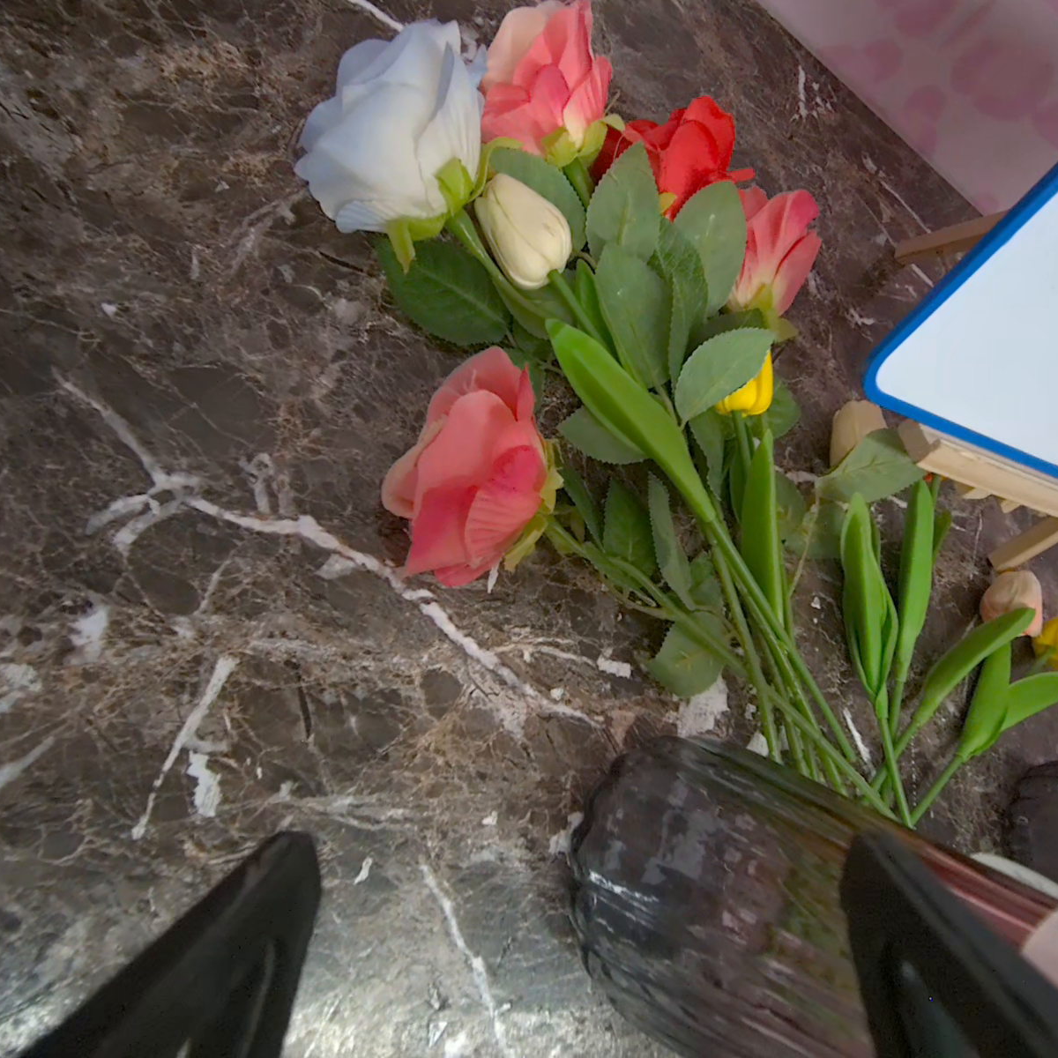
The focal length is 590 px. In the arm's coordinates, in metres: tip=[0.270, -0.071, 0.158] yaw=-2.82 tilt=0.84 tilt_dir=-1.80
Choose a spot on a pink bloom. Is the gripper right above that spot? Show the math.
Pink bloom: pixel (465, 482)
Going straight down, the gripper lands at: (378, 754)
Error right in the image ≈ 0.013 m
Error up in the image ≈ 0.087 m
Image right, in the arm's axes = (cos(yaw), sin(yaw)) = (cos(-2.82), sin(-2.82)) = (-0.949, -0.316)
Image up, in the arm's axes = (-sin(yaw), cos(yaw)) = (0.316, -0.949)
Move = error right × image right + error up × image up = 0.013 × (-0.949, -0.316) + 0.087 × (0.316, -0.949) = (0.015, -0.087) m
Target = tip + move = (0.270, -0.071) + (0.015, -0.087) = (0.285, -0.158) m
Distance to move = √(0.015² + (-0.087)²) = 0.088 m
Lined up (within 0.02 m)? 0.088 ≥ 0.02, so no
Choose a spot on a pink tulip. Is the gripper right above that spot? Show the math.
Pink tulip: pixel (783, 248)
Going straight down, the gripper lands at: (378, 754)
Error right in the image ≈ 0.168 m
Error up in the image ≈ 0.221 m
Image right, in the arm's axes = (cos(yaw), sin(yaw)) = (cos(-2.82), sin(-2.82)) = (-0.949, -0.316)
Image up, in the arm's axes = (-sin(yaw), cos(yaw)) = (0.316, -0.949)
Move = error right × image right + error up × image up = 0.168 × (-0.949, -0.316) + 0.221 × (0.316, -0.949) = (-0.090, -0.263) m
Target = tip + move = (0.270, -0.071) + (-0.090, -0.263) = (0.180, -0.334) m
Distance to move = √((-0.090)² + (-0.263)²) = 0.278 m
Lined up (within 0.02 m)? 0.278 ≥ 0.02, so no
